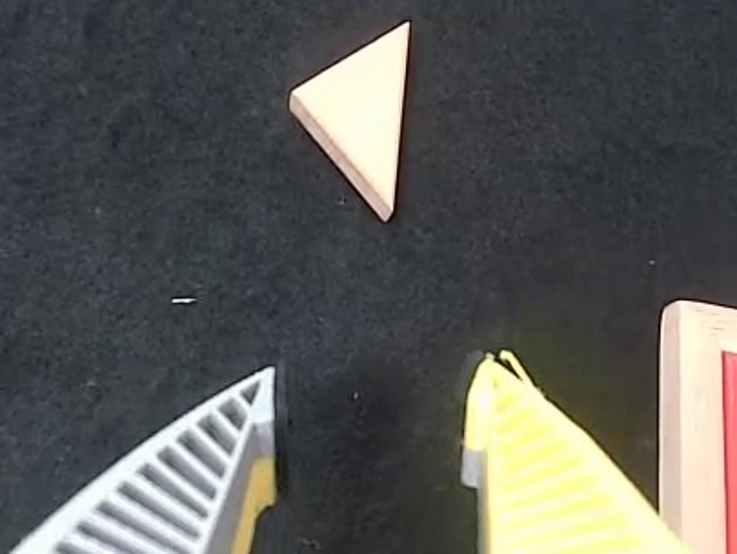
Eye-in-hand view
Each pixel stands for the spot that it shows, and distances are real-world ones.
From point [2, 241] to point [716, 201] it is 0.16 m.
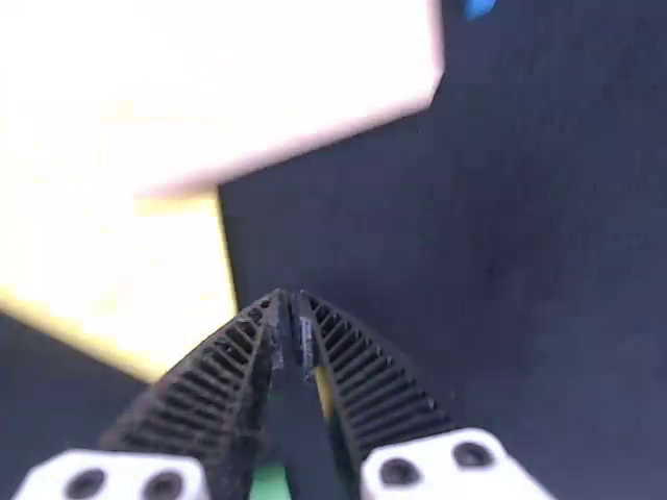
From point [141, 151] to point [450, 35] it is 0.09 m.
